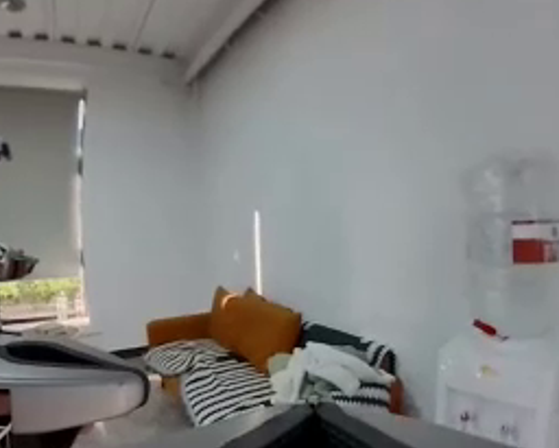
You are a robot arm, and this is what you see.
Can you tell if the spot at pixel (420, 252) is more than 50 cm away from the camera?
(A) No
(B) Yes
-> (B) Yes
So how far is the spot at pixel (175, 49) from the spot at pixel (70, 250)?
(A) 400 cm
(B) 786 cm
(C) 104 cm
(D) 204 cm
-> (D) 204 cm
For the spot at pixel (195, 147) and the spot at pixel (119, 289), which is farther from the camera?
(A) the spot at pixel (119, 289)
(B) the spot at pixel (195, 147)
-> (B) the spot at pixel (195, 147)
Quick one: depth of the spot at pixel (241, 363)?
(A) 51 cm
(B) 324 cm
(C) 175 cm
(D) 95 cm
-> (C) 175 cm
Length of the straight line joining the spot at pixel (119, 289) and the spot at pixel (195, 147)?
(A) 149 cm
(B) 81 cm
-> (A) 149 cm
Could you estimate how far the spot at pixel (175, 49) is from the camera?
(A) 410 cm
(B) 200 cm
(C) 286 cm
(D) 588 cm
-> (C) 286 cm
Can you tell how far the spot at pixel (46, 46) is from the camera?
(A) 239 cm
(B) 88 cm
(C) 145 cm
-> (A) 239 cm
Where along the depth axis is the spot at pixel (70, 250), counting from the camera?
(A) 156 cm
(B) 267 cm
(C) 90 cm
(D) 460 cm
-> (B) 267 cm
